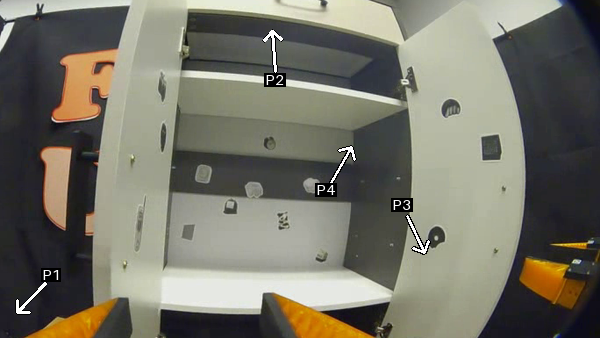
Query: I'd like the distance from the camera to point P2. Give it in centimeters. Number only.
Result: 62.6
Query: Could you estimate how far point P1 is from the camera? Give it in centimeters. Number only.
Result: 49.0
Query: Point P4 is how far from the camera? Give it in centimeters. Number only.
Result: 86.6
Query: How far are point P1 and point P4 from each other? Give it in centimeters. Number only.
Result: 137.7
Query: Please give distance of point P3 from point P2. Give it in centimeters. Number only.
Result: 65.6
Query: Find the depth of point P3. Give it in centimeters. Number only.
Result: 51.7
